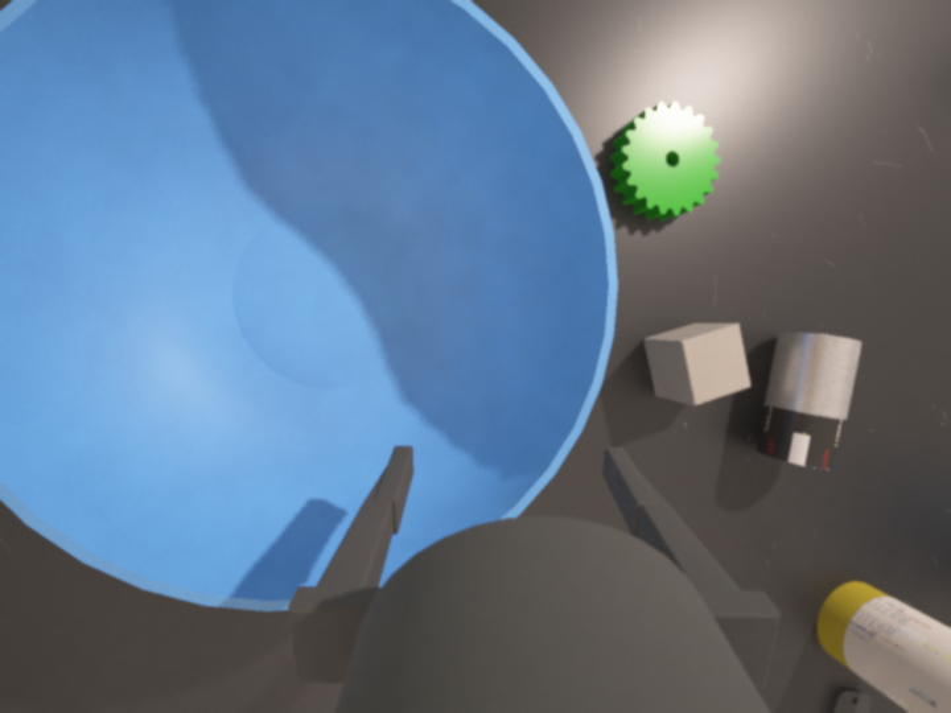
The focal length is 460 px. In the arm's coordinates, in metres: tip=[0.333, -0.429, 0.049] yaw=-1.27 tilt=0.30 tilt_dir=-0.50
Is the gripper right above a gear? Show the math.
Gear: at (650, 168)
Where the gripper would land: (490, 442)
Offset right in the picture ≈ 0.079 m
Offset up in the picture ≈ 0.114 m
Picture right, in the arm's axes = (cos(yaw), sin(yaw)) = (cos(-1.27), sin(-1.27)) = (0.296, -0.955)
Picture up, in the arm's axes = (-sin(yaw), cos(yaw)) = (0.955, 0.296)
Move = offset right × picture right + offset up × picture up = 0.079 × (0.296, -0.955) + 0.114 × (0.955, 0.296) = (0.132, -0.042) m
Goal = tip + move = (0.333, -0.429) + (0.132, -0.042) = (0.465, -0.471) m
Distance to move = √(0.132² + (-0.042)²) = 0.139 m
Lined up (within 0.02 m)? 0.139 ≥ 0.02, so no
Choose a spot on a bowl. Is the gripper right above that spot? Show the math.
Bowl: at (284, 281)
Where the gripper would land: (490, 442)
Offset right in the picture ≈ -0.077 m
Offset up in the picture ≈ 0.060 m
Picture right, in the arm's axes = (cos(yaw), sin(yaw)) = (cos(-1.27), sin(-1.27)) = (0.296, -0.955)
Picture up, in the arm's axes = (-sin(yaw), cos(yaw)) = (0.955, 0.296)
Move = offset right × picture right + offset up × picture up = -0.077 × (0.296, -0.955) + 0.060 × (0.955, 0.296) = (0.035, 0.091) m
Goal = tip + move = (0.333, -0.429) + (0.035, 0.091) = (0.368, -0.338) m
Distance to move = √(0.035² + 0.091²) = 0.097 m
Lined up (within 0.02 m)? 0.097 ≥ 0.02, so no
